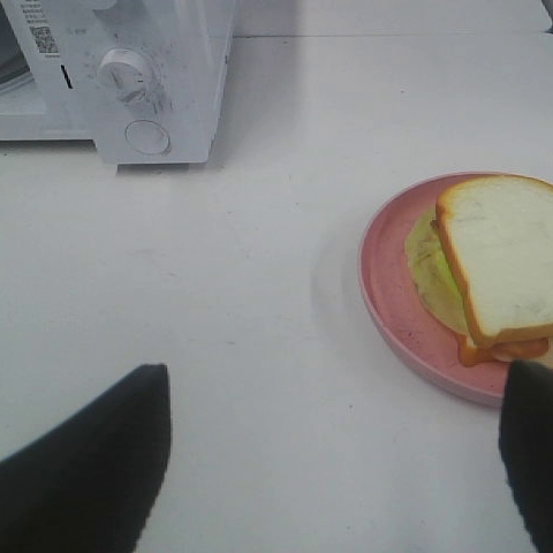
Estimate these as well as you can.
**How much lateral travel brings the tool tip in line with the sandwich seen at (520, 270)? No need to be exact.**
13 cm right

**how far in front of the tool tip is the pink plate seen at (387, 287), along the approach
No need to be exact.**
29 cm

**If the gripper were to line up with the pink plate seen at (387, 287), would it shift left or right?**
right

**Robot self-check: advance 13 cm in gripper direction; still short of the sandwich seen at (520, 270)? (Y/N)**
Y

